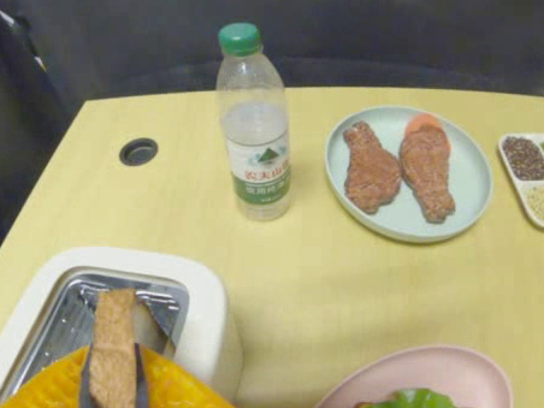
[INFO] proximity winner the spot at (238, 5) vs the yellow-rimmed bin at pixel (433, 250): Not visible
[INFO] viewer distance to the white toaster at pixel (212, 324): 177 mm
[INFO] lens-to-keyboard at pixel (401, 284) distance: Not visible
